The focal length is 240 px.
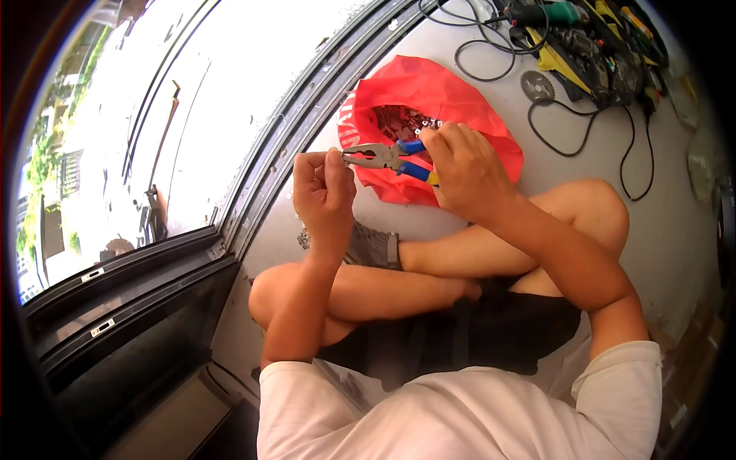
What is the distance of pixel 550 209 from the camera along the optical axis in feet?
0.927

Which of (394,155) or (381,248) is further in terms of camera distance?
(381,248)

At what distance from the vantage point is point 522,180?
465 millimetres

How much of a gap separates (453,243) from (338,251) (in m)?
0.232

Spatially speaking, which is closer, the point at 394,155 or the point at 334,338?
the point at 394,155

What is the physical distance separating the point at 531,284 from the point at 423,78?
437 mm

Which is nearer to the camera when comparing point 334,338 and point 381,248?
point 334,338

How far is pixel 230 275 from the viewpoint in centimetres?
70.0

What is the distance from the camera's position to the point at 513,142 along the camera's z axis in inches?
14.64

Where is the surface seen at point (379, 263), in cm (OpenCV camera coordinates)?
(0.6, 5.7, 49.1)

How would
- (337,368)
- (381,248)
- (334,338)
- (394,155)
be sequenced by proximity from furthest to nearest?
(337,368) → (381,248) → (334,338) → (394,155)

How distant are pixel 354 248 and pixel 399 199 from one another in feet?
0.465

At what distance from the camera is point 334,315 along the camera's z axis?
1.343 feet

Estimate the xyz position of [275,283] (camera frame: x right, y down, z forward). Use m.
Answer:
(-0.177, 0.083, 0.381)

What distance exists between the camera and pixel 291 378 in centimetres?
27.8

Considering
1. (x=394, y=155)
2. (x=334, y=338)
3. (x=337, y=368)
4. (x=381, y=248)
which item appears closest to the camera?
(x=394, y=155)

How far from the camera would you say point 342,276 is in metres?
0.440

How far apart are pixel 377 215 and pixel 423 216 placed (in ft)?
0.357

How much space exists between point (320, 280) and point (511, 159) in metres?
0.400

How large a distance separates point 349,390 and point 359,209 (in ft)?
2.037

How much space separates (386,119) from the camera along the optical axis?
498 millimetres

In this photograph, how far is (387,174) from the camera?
0.429 m

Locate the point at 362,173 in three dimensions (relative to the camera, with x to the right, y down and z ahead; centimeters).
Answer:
(-2.9, -13.2, 48.2)
